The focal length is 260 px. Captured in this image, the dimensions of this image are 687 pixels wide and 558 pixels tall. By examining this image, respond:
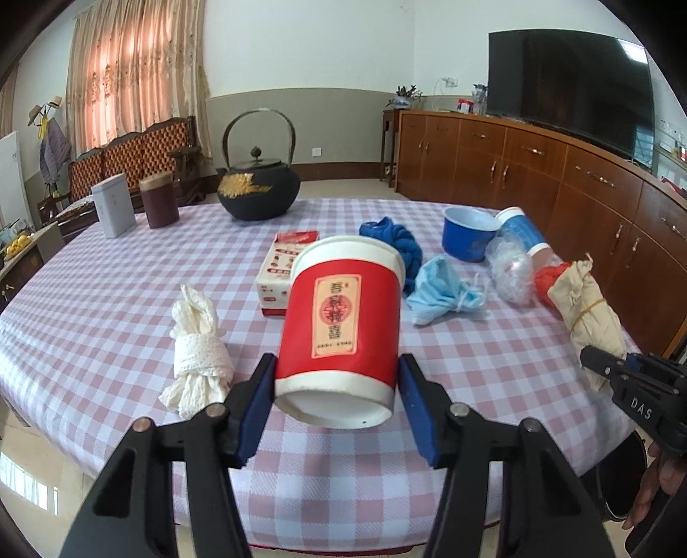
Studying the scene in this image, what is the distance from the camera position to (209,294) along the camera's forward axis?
0.255m

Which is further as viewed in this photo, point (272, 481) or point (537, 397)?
point (537, 397)

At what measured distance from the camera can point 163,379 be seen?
0.166m

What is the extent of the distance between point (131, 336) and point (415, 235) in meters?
0.385

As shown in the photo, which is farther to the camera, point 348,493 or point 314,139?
point 314,139

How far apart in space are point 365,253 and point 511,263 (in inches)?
7.95

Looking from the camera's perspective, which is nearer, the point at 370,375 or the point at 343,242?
the point at 370,375

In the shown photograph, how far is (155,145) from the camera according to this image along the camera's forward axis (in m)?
1.684

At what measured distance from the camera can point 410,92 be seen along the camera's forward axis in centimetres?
184.4

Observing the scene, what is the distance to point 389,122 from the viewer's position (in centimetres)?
210.0

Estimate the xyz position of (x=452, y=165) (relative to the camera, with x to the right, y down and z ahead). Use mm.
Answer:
(735, -798, 1402)

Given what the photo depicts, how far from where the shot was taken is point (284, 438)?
0.139 metres

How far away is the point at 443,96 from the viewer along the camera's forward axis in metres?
1.669

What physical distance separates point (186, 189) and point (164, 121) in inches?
33.70

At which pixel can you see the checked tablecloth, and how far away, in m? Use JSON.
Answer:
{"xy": [129, 301], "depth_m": 0.242}

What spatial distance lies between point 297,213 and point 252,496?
1.364 feet

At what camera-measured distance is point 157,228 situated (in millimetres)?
418

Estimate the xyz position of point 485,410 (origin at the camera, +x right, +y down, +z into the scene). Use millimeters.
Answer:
(103, 81, 147)
